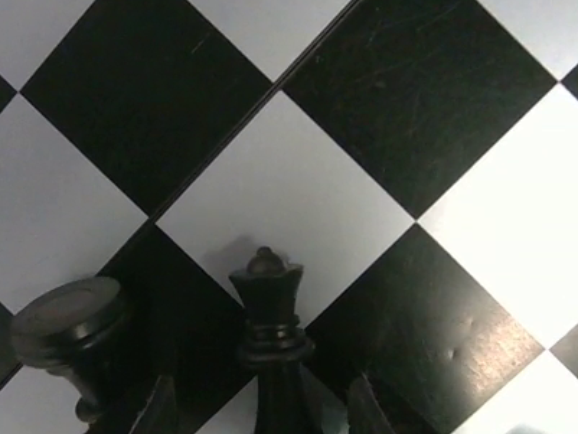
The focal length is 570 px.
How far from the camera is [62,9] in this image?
0.093 metres

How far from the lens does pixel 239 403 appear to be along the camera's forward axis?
4.01 inches

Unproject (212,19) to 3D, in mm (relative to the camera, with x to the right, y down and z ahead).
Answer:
(-13, -33, 92)

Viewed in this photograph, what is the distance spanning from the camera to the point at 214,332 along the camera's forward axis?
0.328 feet

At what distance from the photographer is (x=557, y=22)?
90mm

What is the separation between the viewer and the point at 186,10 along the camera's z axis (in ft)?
0.302

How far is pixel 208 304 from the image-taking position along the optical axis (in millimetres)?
99

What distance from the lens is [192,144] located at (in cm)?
9.5

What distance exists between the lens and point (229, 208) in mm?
97

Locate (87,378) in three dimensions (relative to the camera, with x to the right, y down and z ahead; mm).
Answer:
(-32, 26, 89)

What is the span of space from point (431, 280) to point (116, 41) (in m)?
0.067

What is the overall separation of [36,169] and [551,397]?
0.321ft

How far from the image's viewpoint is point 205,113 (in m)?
0.094

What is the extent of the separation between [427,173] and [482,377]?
0.120ft

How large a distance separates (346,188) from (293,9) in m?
0.031

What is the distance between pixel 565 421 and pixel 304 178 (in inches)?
2.43

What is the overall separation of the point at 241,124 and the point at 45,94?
35mm

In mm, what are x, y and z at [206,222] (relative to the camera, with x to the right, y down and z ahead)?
(-14, 1, 97)
